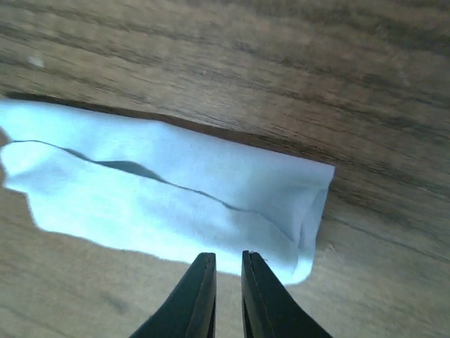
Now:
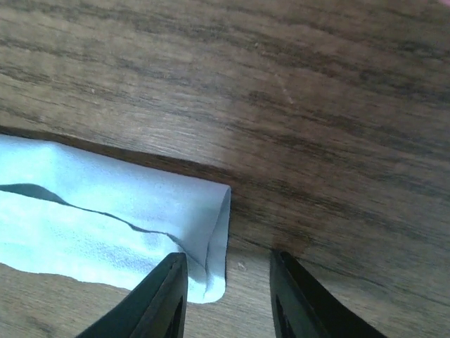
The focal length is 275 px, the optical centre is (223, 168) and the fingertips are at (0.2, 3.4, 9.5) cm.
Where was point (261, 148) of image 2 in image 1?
[369, 130]
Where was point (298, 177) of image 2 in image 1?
[403, 160]
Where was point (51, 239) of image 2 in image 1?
[143, 216]
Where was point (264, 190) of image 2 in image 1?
[365, 172]
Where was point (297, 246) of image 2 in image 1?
[392, 229]
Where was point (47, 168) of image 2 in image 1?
[149, 146]
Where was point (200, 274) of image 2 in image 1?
[292, 253]
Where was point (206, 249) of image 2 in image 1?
[300, 228]
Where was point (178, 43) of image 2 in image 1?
[298, 26]
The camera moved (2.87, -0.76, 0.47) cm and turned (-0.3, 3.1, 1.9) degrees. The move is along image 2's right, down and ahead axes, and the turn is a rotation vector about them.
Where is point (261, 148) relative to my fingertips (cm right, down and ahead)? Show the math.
In image 1: (369, 130)
Lens distortion: small
Without the rotation = (369, 130) rotated by (0.3, -3.1, -1.9) degrees = (349, 125)
Disparity in x = 349 - 261 = 88 px
Pixels from centre = 349 - 223 = 126 px
Depth = (focal length * move right - pixels from centre * move ahead) / disparity = (275 * 2.87 - 126 * 0.47) / 88 = (789.25 - 59.22) / 88 = 730.03 / 88 = 8.3 cm
Right of the camera = (x - centre x) * depth / focal length = (261 - 223) * 8.3 / 275 = 1.1 cm
Down from the camera = (y - centre y) * depth / focal length = (148 - 168) * 8.3 / 275 = -0.6 cm
From the fingertips = (right, down, depth) - fingertips = (1.1, -0.6, 8.3) - (0.2, 3.4, 9.5) = (0.9, -4.0, -1.2) cm
Would closing now pinch that exact spot? no
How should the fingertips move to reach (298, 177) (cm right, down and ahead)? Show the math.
In image 1: (403, 160)
Lens distortion: small
Without the rotation = (403, 160) rotated by (0.3, -3.1, -1.9) degrees = (382, 153)
Disparity in x = 382 - 298 = 84 px
Pixels from centre = 382 - 223 = 159 px
Depth = (focal length * move right - pixels from centre * move ahead) / disparity = (275 * 2.87 - 159 * 0.47) / 84 = (789.25 - 74.73) / 84 = 714.52 / 84 = 8.5 cm
Right of the camera = (x - centre x) * depth / focal length = (298 - 223) * 8.5 / 275 = 2.3 cm
Down from the camera = (y - centre y) * depth / focal length = (177 - 168) * 8.5 / 275 = 0.3 cm
From the fingertips = (right, down, depth) - fingertips = (2.3, 0.3, 8.5) - (0.2, 3.4, 9.5) = (2.1, -3.1, -1.0) cm
Would closing now pinch that exact spot? no
